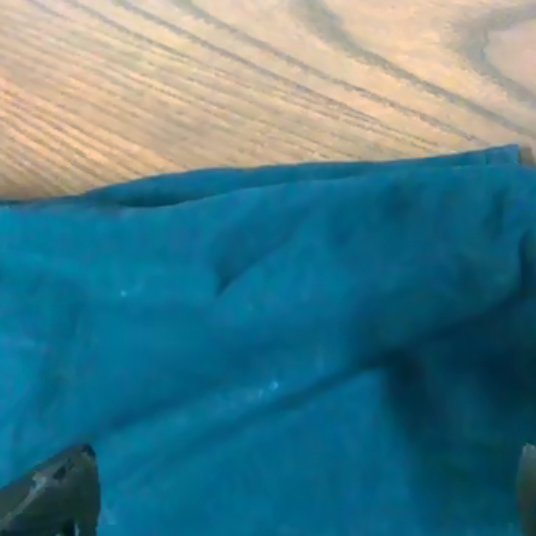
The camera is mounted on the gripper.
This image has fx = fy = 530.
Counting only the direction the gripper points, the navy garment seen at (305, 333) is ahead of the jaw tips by 0.107 meters.
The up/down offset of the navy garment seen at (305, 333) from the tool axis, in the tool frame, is 0.027 meters down.
